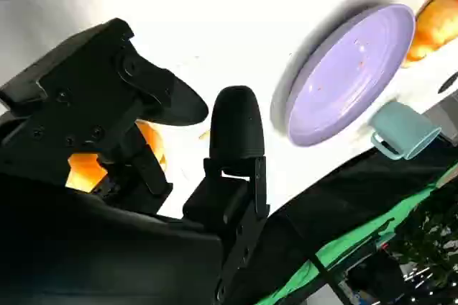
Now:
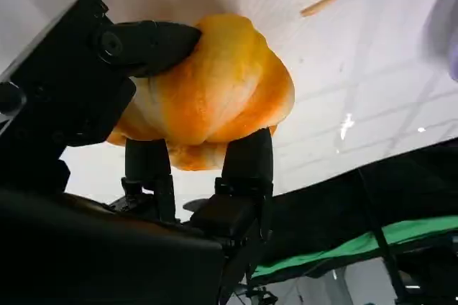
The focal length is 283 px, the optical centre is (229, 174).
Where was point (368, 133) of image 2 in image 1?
[270, 186]
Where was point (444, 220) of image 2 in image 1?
[357, 232]
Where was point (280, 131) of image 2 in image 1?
hidden
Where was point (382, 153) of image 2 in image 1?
[287, 196]
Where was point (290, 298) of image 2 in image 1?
out of view
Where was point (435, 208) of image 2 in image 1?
[346, 225]
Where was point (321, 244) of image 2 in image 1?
[273, 286]
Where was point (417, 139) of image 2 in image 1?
[306, 180]
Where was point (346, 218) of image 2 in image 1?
[286, 255]
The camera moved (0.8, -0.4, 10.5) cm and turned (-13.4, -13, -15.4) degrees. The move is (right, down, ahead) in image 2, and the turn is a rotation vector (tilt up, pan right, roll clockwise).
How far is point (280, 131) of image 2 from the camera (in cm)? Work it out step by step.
Same point in image 1: hidden, so can't triangulate
Estimated depth: about 31.6 cm
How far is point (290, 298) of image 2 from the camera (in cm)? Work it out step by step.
Same point in image 1: out of view, so can't triangulate
Estimated depth: about 168.5 cm
